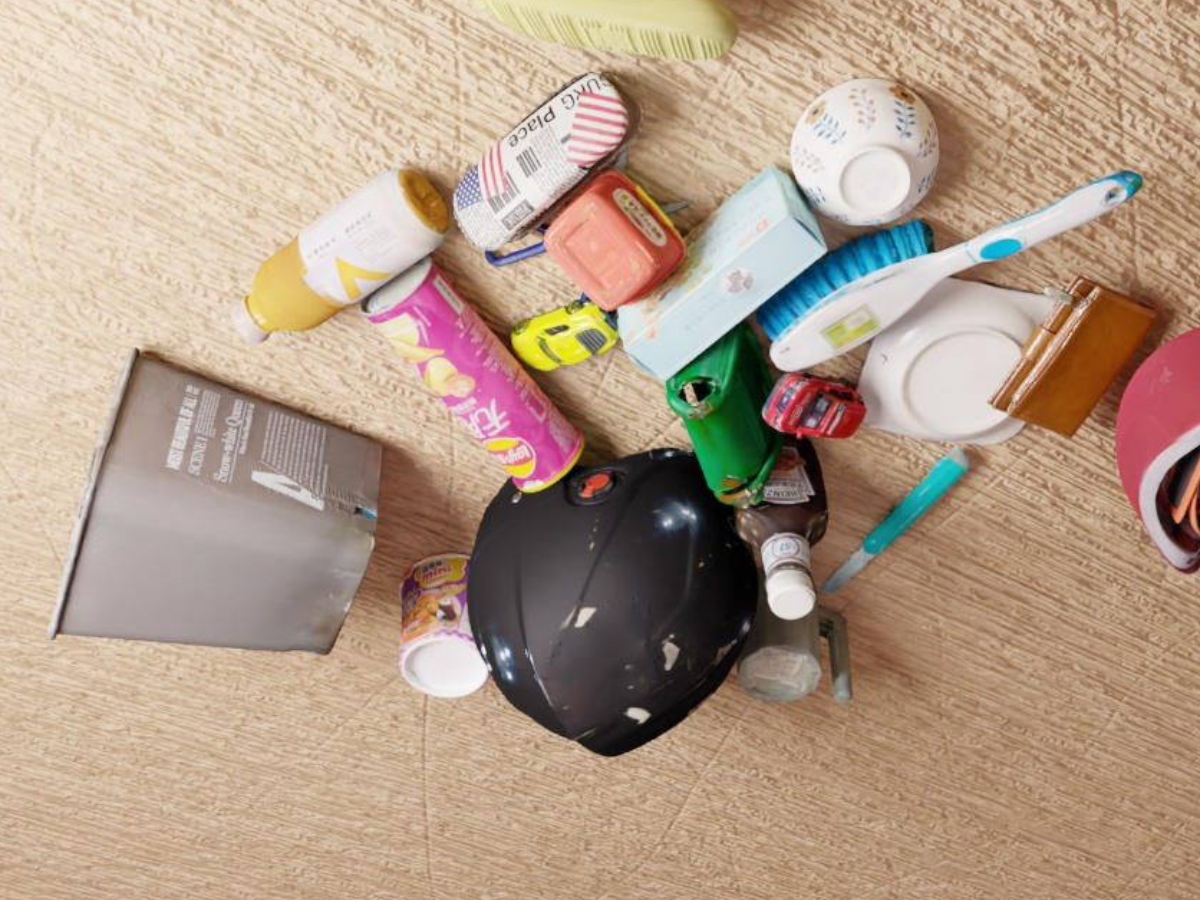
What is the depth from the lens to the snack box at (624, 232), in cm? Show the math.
Edges: (573, 199), (659, 285)
Actual size parallel to the image plane: about 9.1 cm
Size in pixels = sqrt((659 - 573)^2 + (285 - 199)^2) = 122 px
Focal length: about 1320 px
Depth = focal length * actual size / size in pixels = 1320 * 9.1 / 122 = 98.5 cm
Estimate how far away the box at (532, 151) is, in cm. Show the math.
Edges: (463, 234), (619, 90)
Actual size parallel to the image plane: about 15.5 cm
Size in pixels = sqrt((619 - 463)^2 + (234 - 90)^2) = 212 px
Depth = focal length * actual size / size in pixels = 1320 * 15.5 / 212 = 96.5 cm
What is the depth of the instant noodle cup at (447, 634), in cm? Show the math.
Edges: (426, 557), (451, 698)
Actual size parallel to the image plane: about 13.4 cm
Size in pixels = sqrt((451 - 426)^2 + (698 - 557)^2) = 143 px
Depth = focal length * actual size / size in pixels = 1320 * 13.4 / 143 = 123.7 cm
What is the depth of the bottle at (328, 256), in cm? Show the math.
Edges: (236, 329), (439, 192)
Actual size parallel to the image plane: about 18.8 cm
Size in pixels = sqrt((439 - 236)^2 + (329 - 192)^2) = 245 px
Depth = focal length * actual size / size in pixels = 1320 * 18.8 / 245 = 101.3 cm
